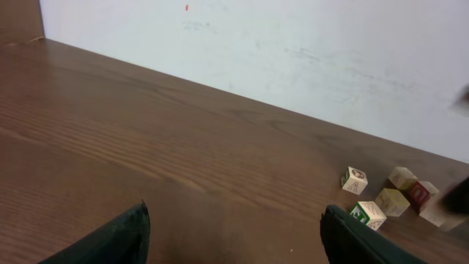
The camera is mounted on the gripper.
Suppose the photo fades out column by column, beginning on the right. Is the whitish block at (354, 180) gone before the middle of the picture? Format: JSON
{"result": "yes"}
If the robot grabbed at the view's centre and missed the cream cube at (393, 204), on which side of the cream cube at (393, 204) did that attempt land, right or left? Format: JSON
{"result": "left"}
